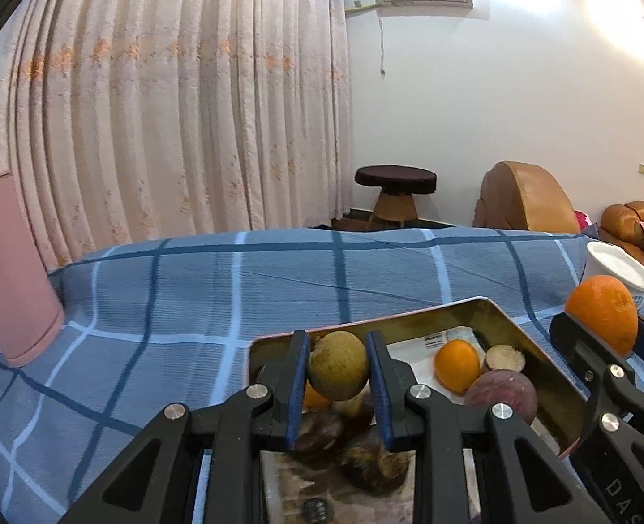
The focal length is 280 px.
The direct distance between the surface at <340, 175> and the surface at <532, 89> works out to 1.90 m.
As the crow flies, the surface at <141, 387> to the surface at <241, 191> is 1.22 m.
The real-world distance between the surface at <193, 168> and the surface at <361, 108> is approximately 1.74 m.
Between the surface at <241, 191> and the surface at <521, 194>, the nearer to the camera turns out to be the surface at <521, 194>.
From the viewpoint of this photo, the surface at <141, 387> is 0.18 m away.
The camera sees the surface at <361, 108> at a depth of 2.20 m.
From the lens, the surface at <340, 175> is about 2.30 m away.
